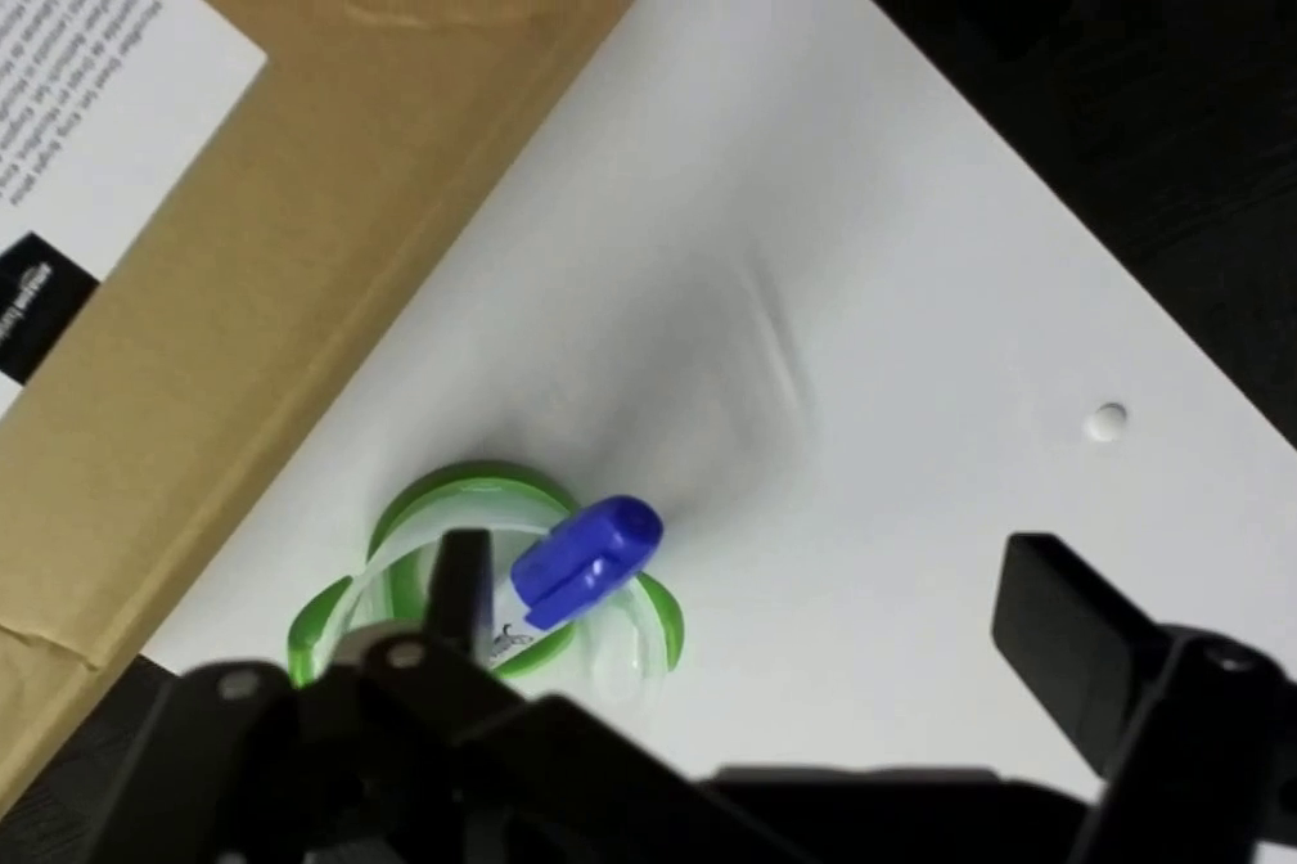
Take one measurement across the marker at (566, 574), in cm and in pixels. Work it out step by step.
Physical size ≈ 1.9 cm
Edges: (542, 540), (590, 608)
Size in the image = √((590 − 542)² + (608 − 540)²) = 83 px
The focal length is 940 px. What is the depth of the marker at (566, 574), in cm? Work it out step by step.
Distance from the camera = focal length × physical size / size in the image = 940 × 1.9 / 83 = 21.5 cm
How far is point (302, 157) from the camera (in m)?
0.187
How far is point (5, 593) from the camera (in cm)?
20.5
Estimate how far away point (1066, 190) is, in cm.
94.3
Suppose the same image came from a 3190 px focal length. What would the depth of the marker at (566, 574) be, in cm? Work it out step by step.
Distance from the camera = focal length × physical size / size in the image = 3190 × 1.9 / 83 = 73.0 cm
